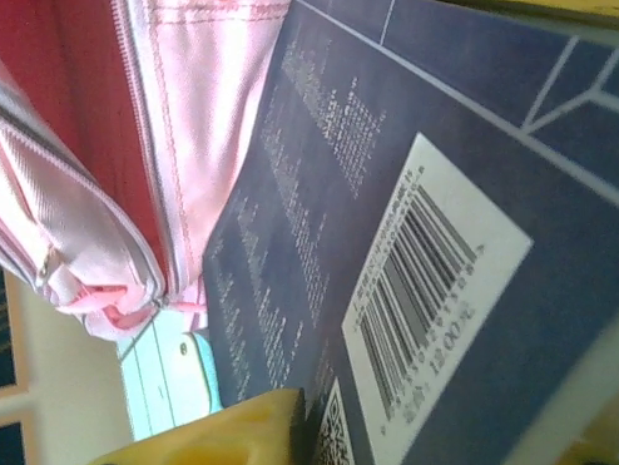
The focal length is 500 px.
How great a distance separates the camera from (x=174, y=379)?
16.47 inches

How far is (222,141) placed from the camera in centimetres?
20.1

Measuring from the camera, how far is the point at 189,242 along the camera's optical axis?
0.230m

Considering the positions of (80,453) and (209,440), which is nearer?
(209,440)

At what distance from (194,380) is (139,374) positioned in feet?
1.092

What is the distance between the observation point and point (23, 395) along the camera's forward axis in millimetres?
615

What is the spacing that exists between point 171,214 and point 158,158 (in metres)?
0.029

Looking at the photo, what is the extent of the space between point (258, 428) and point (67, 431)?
646 millimetres

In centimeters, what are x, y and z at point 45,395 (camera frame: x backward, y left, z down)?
(-62.2, 32.2, 19.9)

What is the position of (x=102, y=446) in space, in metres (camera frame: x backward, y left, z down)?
(-0.618, 0.253, 0.262)

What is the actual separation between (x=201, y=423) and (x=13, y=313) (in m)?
0.679

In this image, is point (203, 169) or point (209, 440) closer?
point (209, 440)

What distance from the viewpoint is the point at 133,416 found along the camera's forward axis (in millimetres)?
593

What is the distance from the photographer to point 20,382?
61.9 centimetres

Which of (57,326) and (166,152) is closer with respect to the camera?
(166,152)

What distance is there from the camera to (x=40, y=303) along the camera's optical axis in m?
0.661

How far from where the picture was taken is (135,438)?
23.62 inches

